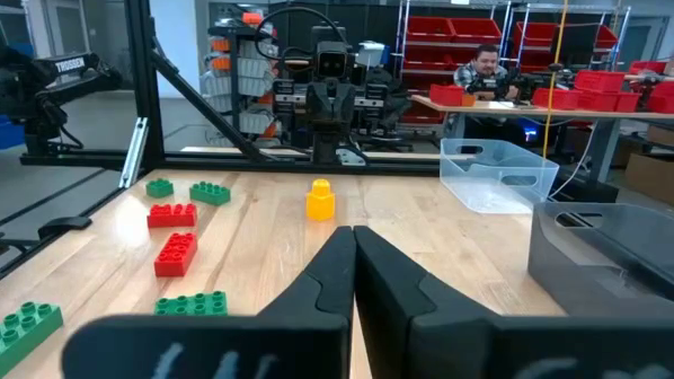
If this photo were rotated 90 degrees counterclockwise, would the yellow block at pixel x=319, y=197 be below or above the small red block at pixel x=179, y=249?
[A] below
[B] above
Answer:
[B]
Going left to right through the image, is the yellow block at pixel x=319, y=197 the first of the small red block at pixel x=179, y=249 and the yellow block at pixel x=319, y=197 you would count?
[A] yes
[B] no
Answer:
[B]
